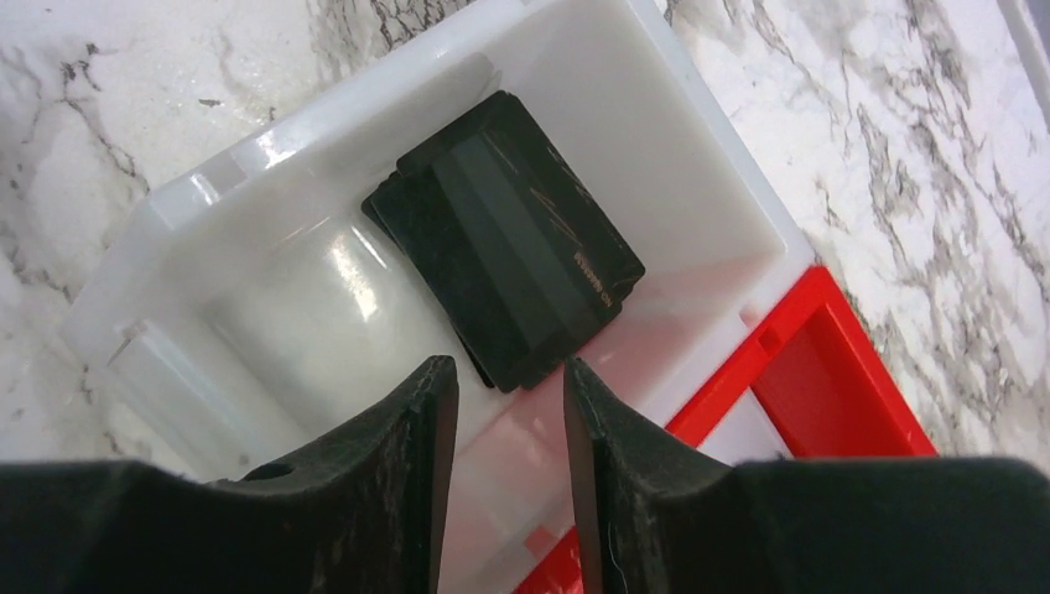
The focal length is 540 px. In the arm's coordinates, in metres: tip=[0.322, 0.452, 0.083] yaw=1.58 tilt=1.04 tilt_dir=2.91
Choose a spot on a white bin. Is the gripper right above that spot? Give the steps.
White bin: at (256, 316)
Going straight down, the gripper lands at: (455, 367)
Error right in the picture ≈ -0.071 m
Error up in the picture ≈ 0.018 m
Picture right, in the arm's axes = (cos(yaw), sin(yaw)) = (cos(1.58), sin(1.58)) = (-0.009, 1.000)
Picture up, in the arm's axes = (-sin(yaw), cos(yaw)) = (-1.000, -0.009)
Move = error right · picture right + error up · picture up = -0.071 · (-0.009, 1.000) + 0.018 · (-1.000, -0.009) = (-0.017, -0.071) m
Goal = tip + move = (0.322, 0.452) + (-0.017, -0.071) = (0.305, 0.381) m
Length of the move = √((-0.017)² + (-0.071)²) = 0.073 m
Lined up (within 0.02 m)? 0.073 ≥ 0.02, so no
